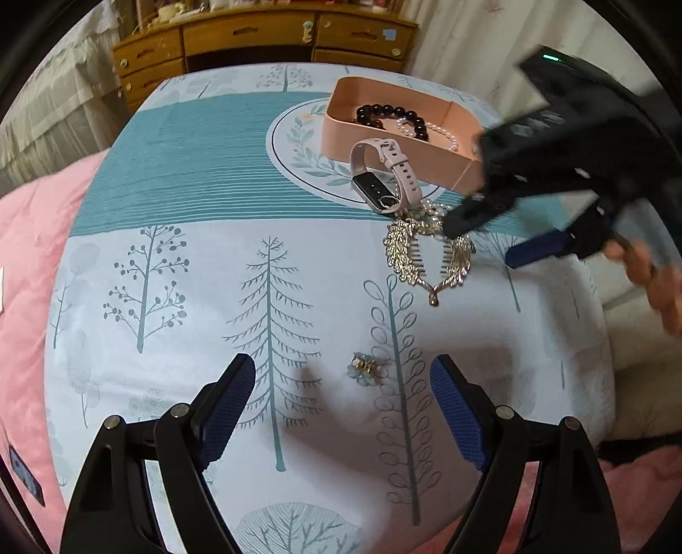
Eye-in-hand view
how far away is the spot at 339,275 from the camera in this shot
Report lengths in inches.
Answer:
7.4 in
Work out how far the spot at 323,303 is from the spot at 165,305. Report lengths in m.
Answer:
0.117 m
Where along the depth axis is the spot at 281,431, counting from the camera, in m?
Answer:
0.144 m
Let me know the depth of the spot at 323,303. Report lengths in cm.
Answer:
17.9 cm
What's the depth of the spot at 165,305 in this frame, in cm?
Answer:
16.0 cm
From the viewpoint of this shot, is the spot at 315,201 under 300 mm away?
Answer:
Yes
